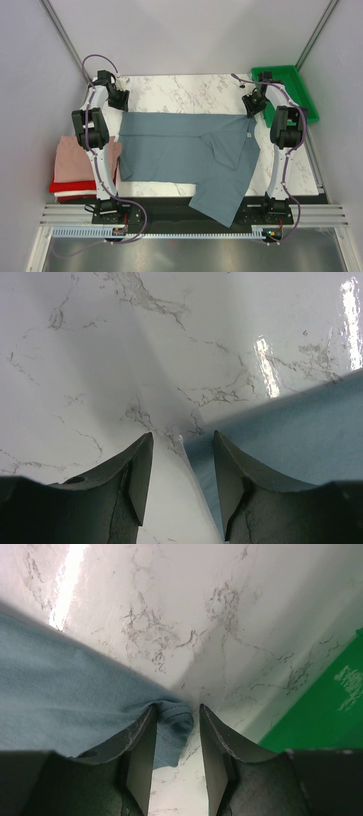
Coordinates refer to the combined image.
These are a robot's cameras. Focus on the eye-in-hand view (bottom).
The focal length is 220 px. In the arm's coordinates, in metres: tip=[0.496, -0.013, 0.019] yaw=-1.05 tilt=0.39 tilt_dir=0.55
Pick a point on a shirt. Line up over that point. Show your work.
Shirt: at (68, 685)
Spot straight below the gripper: (177, 711)
Error right in the picture ≈ -0.070 m
Error up in the picture ≈ 0.019 m
Picture right, in the arm's axes = (cos(yaw), sin(yaw)) = (cos(-1.05), sin(-1.05)) = (0.498, -0.867)
Picture up, in the arm's axes = (-sin(yaw), cos(yaw)) = (0.867, 0.498)
Move = error right × picture right + error up × picture up = -0.070 × (0.498, -0.867) + 0.019 × (0.867, 0.498) = (-0.018, 0.070) m
Target = tip + move = (0.496, -0.013) + (-0.018, 0.070) = (0.478, 0.057) m
Length of the move = √((-0.018)² + 0.070²) = 0.072 m
Lined up before the move (within 0.02 m)? 0.072 ≥ 0.02, so no
